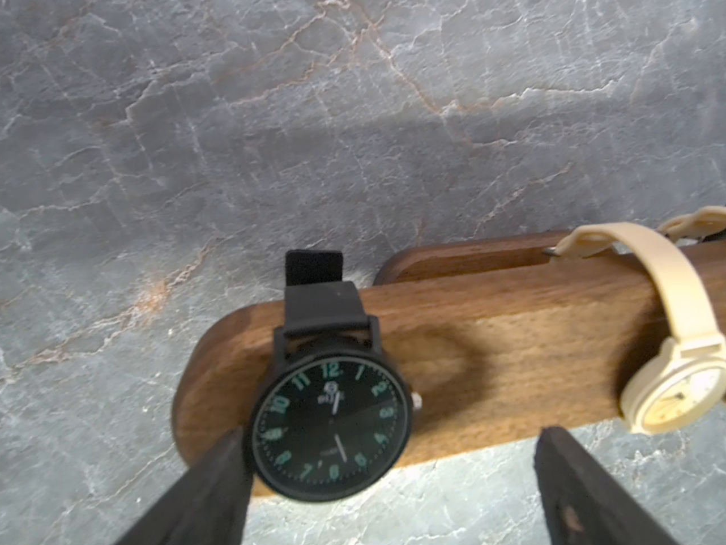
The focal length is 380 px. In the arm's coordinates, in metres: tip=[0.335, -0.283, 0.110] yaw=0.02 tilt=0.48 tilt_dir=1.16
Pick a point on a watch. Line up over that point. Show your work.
Watch: pixel (331, 416)
Where the gripper would land: (387, 451)
Gap right in the image ≈ -0.014 m
Gap up in the image ≈ 0.012 m
Image right, in the arm's axes = (cos(yaw), sin(yaw)) = (cos(0.02), sin(0.02)) = (1.000, 0.020)
Image up, in the arm's axes = (-sin(yaw), cos(yaw)) = (-0.020, 1.000)
Move = gap right · image right + gap up · image up = -0.014 · (1.000, 0.020) + 0.012 · (-0.020, 1.000) = (-0.014, 0.012) m
Target = tip + move = (0.335, -0.283) + (-0.014, 0.012) = (0.321, -0.271) m
Distance to move = √((-0.014)² + 0.012²) = 0.018 m
Lined up to begin with (within 0.02 m)? 0.018 < 0.02, so yes
